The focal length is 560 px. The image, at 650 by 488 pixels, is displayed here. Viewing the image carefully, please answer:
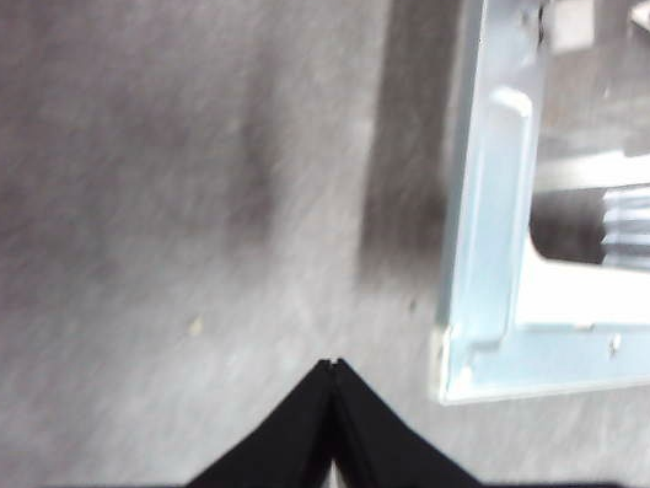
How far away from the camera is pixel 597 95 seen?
10.20 inches

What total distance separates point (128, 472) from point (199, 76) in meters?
0.113

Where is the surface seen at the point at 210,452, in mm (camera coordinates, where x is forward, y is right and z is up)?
(170, -35, -64)

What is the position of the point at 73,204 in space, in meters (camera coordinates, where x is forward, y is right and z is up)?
(0.143, -0.064, 0.010)

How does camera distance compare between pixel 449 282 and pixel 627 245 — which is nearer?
pixel 449 282

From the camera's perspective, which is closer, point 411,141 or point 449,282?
point 449,282

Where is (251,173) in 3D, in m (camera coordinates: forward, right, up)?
(0.169, -0.022, 0.021)

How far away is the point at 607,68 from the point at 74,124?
23.3cm

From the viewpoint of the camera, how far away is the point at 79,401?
0.483ft

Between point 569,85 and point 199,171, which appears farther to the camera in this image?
point 569,85

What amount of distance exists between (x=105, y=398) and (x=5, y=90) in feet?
0.266

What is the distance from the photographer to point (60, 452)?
146 mm

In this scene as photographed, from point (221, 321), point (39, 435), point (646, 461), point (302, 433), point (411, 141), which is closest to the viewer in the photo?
point (302, 433)

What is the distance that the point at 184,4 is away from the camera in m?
0.154

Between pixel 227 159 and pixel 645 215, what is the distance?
0.231 meters

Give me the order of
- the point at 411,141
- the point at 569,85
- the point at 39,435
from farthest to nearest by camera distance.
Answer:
the point at 569,85 → the point at 411,141 → the point at 39,435

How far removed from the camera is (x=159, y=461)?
6.34 inches

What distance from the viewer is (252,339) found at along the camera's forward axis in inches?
6.85

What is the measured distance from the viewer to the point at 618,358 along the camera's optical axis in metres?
0.196

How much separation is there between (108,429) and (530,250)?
0.431 feet

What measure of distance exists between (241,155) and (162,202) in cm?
2.7

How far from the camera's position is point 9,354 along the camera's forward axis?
138mm

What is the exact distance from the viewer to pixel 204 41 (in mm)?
157
